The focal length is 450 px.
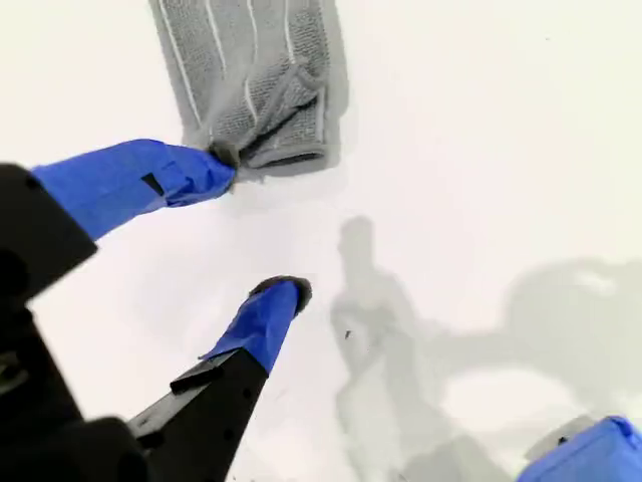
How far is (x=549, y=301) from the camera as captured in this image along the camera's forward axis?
16.5 cm

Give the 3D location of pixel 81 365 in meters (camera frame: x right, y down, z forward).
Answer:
(-0.119, 0.061, 0.223)

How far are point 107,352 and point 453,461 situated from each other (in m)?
0.163

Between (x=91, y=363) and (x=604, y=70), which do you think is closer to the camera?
(x=604, y=70)

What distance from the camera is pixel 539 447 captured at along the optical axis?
0.543ft

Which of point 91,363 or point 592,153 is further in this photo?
point 91,363

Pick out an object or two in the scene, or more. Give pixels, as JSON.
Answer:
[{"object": "towel", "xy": [251, 69]}]

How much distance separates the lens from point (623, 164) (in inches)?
6.21

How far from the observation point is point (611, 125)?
0.160m

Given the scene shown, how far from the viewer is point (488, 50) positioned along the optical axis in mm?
170

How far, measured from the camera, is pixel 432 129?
0.576 ft

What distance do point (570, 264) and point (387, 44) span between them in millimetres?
108

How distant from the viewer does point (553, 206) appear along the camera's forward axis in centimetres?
16.4

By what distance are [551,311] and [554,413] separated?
0.119ft

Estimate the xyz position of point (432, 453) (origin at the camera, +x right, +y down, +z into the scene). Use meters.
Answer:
(0.042, 0.082, 0.176)

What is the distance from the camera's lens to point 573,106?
163mm

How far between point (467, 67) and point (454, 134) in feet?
0.082
